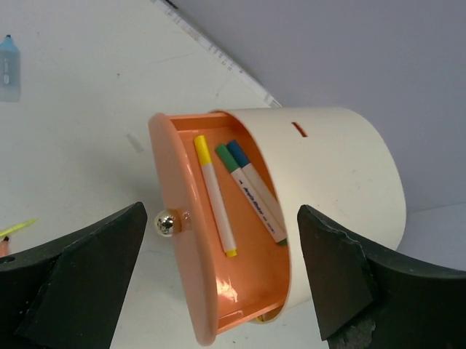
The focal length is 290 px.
find the forward offset of the teal cap at 222,152 from the fingertips along the approach axis
In cm, please. Just the number. Answer: 12.7
